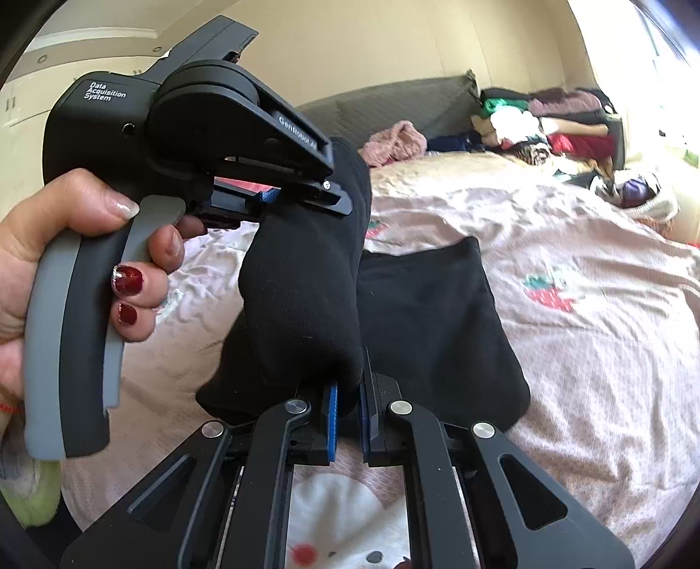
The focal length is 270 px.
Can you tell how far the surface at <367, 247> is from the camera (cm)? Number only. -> 38.9
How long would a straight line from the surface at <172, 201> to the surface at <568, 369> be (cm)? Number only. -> 24.1
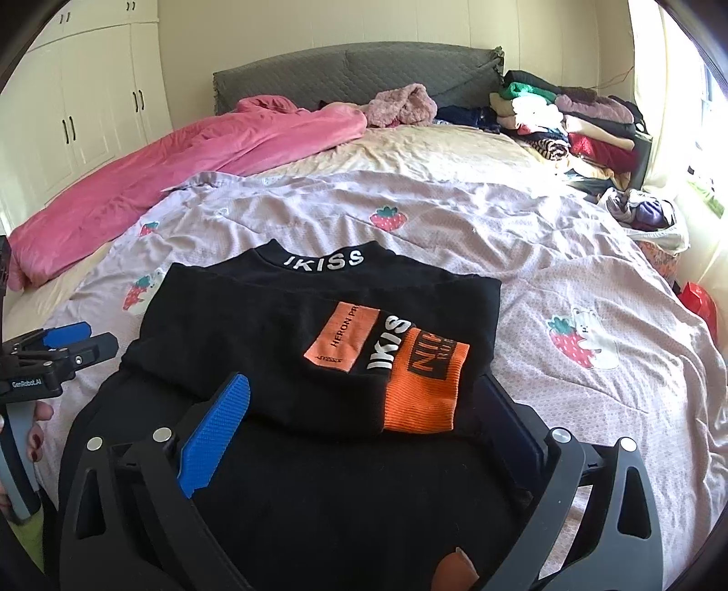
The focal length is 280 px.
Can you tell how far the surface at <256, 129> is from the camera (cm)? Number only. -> 79.0
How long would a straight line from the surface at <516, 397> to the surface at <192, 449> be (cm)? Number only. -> 22.1
